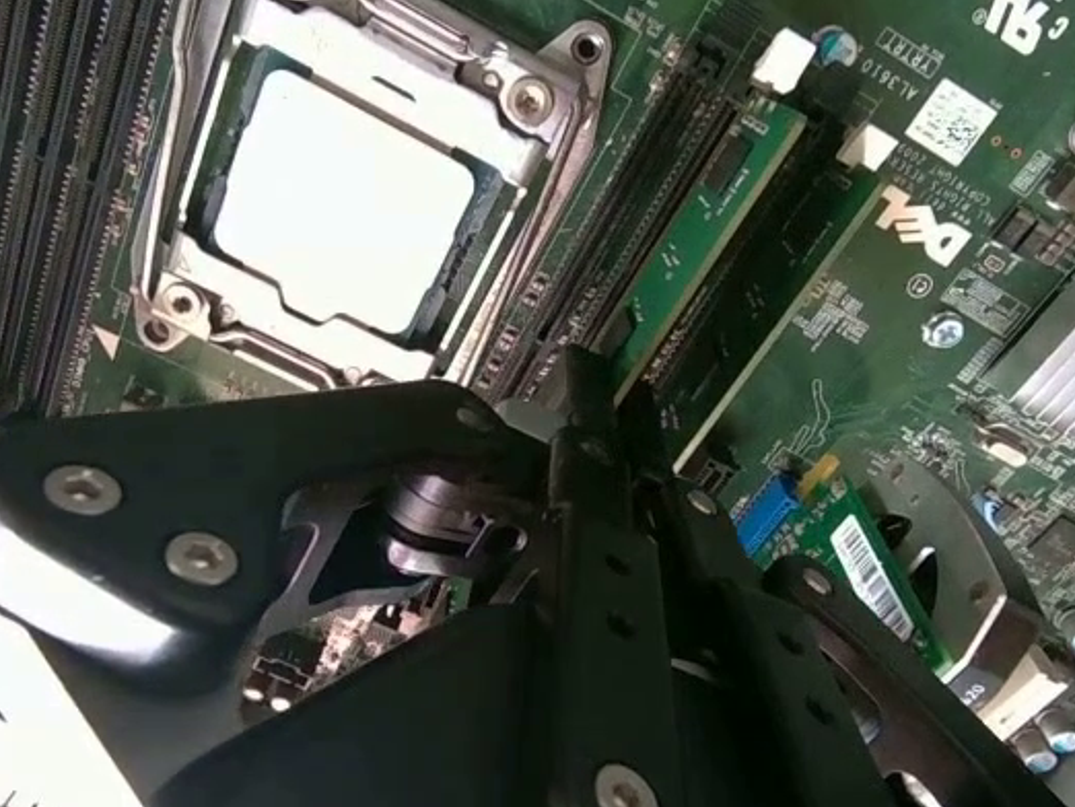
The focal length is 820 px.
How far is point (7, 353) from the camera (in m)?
0.184
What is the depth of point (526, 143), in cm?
15.3
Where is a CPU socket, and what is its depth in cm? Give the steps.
Position in the image: (371, 161)
Edges: (159, 138), (559, 215)
Span in pixels = sqrt((559 - 159)^2 + (215 - 138)^2) = 407 px
True span ≈ 7.9 cm
Distance from the camera = focal length * true span / span in pixels = 820 * 7.9 / 407 = 15.9 cm
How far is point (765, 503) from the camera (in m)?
0.190
